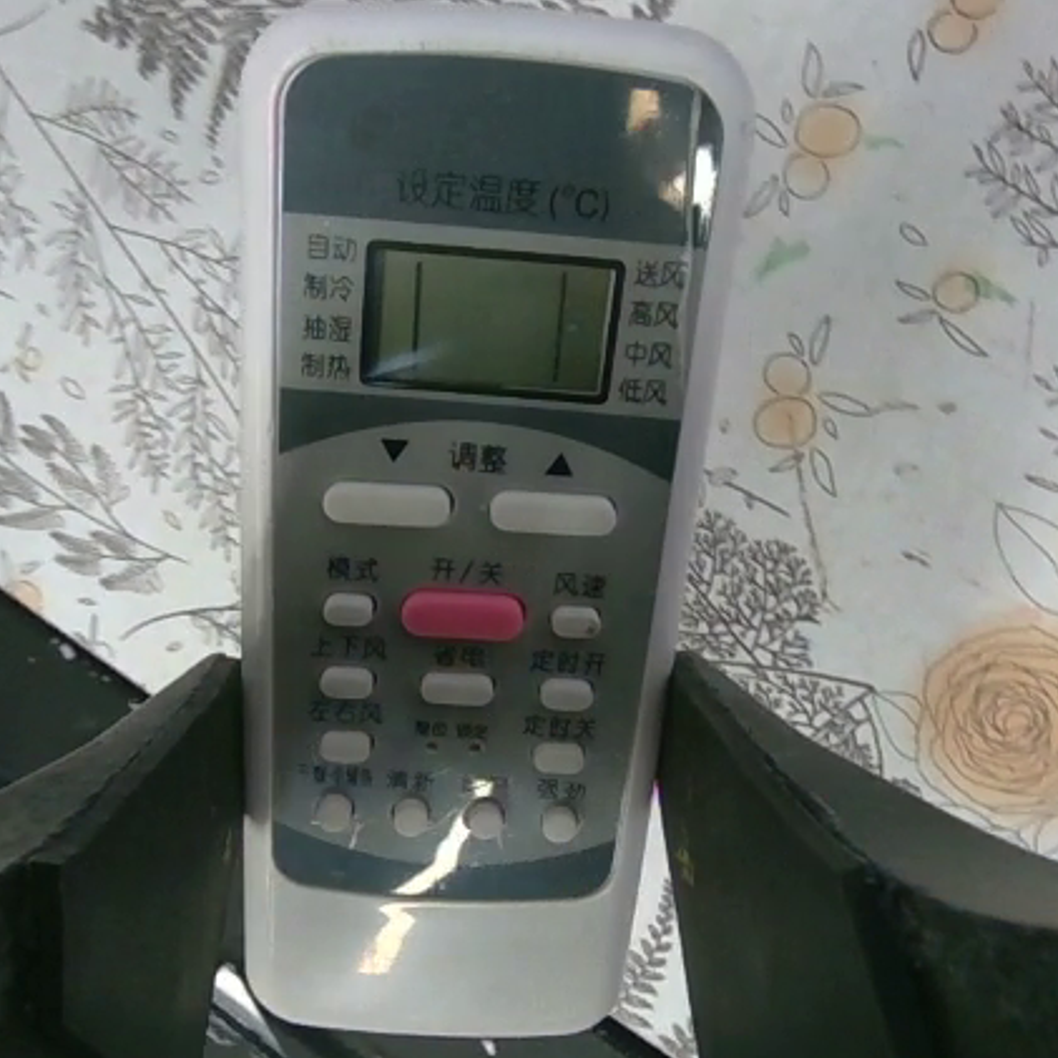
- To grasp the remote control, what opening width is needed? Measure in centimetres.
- Somewhere near 5.2 centimetres.
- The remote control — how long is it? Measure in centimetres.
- around 12.6 centimetres
